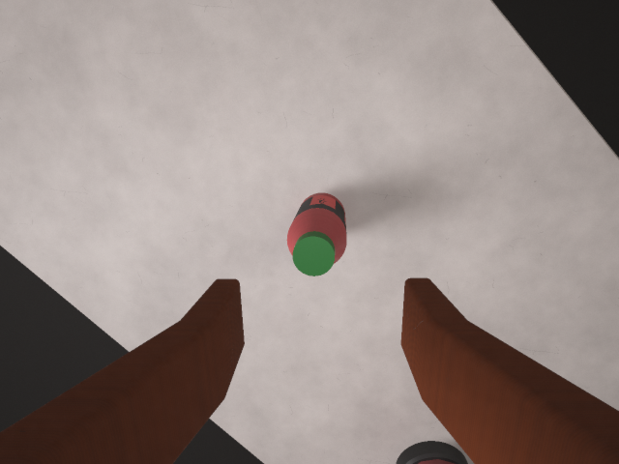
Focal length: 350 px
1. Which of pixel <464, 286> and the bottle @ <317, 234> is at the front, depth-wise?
bottle @ <317, 234>
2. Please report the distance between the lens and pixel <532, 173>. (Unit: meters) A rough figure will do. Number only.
0.34
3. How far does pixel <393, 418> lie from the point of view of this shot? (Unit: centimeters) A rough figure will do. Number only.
43
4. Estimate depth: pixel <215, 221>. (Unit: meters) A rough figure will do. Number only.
0.38
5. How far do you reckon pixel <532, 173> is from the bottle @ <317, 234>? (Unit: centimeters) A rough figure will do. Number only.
23
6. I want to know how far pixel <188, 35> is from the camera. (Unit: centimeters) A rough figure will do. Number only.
33
